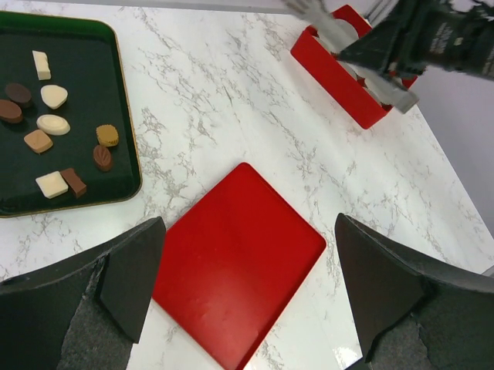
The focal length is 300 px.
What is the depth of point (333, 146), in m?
0.608
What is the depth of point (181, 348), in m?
0.379
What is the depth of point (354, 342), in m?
0.469
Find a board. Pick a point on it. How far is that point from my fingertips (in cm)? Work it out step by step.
Where the fingertips would meet: at (248, 223), depth: about 14.9 cm
Board: at (231, 270), depth: about 43.7 cm
Ahead = object depth - fingertip depth = 43.7 - 14.9 = 28.8 cm
Right of the fingertips: about -2.7 cm
Down from the fingertips: about 10.4 cm
Total distance = sqrt(ahead^2 + right^2 + down^2) = sqrt(28.8^2 + (-2.7)^2 + 10.4^2) = 30.7 cm
